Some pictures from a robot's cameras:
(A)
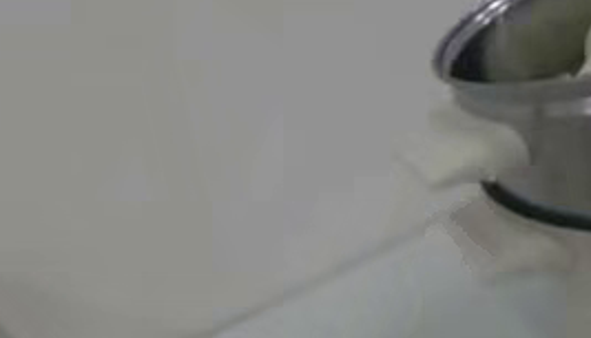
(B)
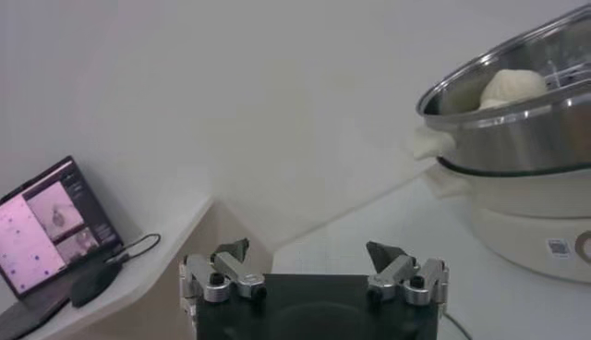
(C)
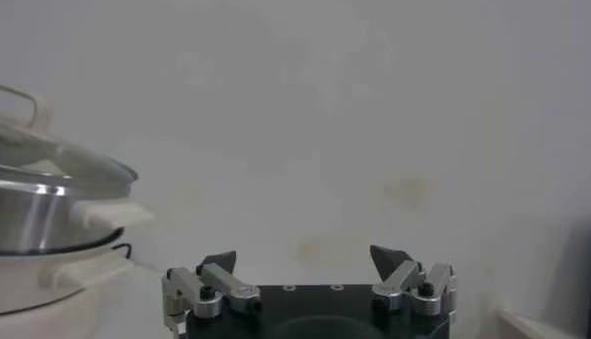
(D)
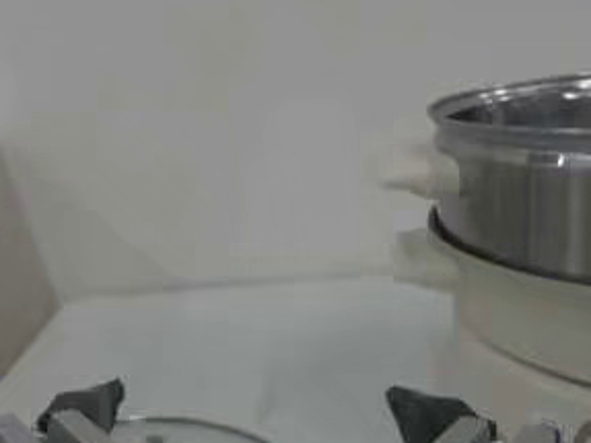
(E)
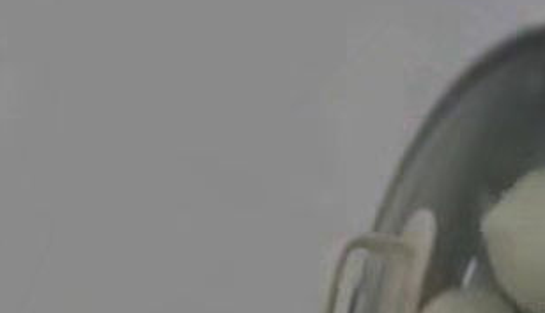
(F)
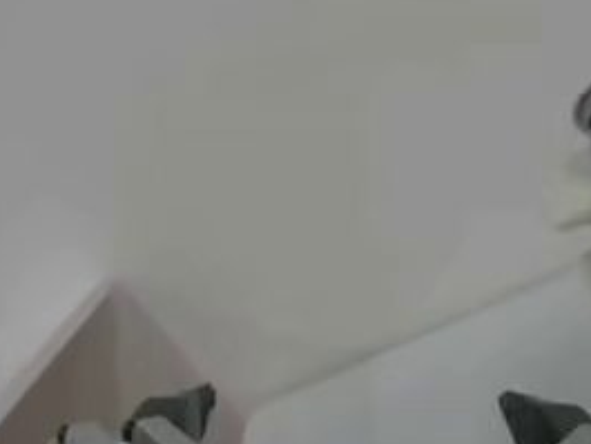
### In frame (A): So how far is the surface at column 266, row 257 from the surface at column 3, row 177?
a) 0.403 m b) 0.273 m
b)

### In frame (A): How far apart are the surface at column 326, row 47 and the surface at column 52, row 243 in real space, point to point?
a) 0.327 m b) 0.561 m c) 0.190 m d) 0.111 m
a)

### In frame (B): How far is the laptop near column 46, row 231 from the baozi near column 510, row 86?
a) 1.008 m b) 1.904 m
a)

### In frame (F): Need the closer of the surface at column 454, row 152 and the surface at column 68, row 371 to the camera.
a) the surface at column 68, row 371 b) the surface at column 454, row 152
b)

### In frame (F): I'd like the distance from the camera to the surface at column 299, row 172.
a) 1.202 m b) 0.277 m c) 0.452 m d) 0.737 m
d)

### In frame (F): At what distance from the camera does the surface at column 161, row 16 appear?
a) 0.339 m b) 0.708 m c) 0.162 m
b)

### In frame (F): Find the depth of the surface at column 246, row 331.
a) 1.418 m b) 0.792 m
b)

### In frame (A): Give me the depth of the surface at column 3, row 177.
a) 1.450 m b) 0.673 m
b)

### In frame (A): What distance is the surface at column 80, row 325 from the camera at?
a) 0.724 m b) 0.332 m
a)

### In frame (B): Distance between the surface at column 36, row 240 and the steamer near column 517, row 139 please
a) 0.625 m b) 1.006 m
b)

